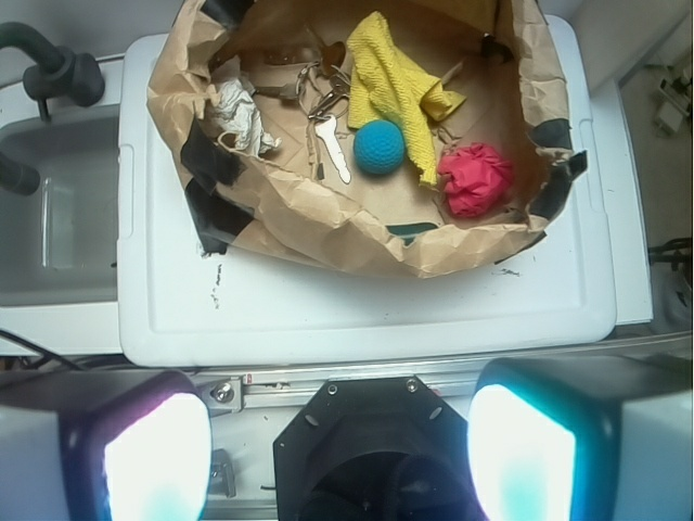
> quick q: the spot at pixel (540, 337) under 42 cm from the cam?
yes
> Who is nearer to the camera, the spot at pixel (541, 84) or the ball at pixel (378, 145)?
spot at pixel (541, 84)
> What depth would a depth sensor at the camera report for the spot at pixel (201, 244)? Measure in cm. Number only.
29
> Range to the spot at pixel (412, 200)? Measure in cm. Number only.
29
